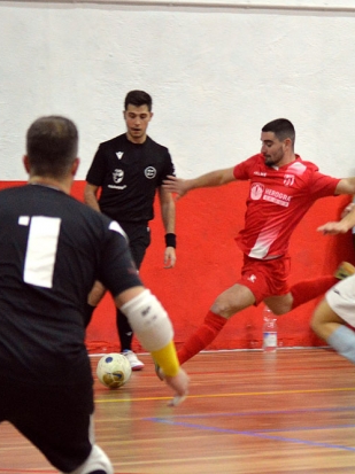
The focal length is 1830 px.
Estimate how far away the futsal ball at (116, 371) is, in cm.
1280.0
